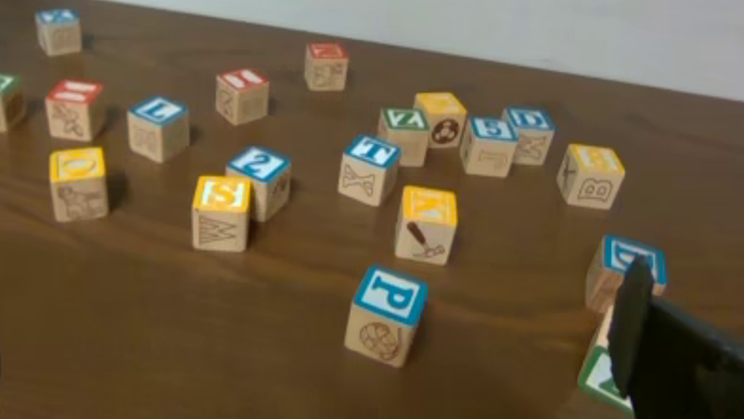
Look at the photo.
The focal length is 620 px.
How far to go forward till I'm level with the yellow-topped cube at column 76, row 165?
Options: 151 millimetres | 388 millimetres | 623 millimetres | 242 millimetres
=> 242 millimetres
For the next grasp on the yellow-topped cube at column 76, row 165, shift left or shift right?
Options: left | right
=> left
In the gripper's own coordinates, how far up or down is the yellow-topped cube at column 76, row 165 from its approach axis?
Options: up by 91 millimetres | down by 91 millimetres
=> down by 91 millimetres
